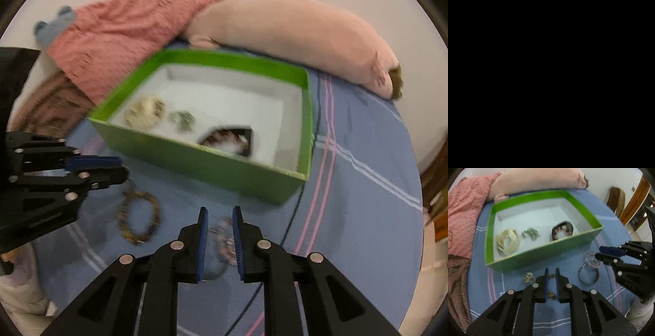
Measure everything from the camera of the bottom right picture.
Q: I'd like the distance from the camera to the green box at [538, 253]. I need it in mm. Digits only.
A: 145
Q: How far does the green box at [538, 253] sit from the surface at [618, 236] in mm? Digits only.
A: 366
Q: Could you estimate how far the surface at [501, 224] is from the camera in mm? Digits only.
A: 228
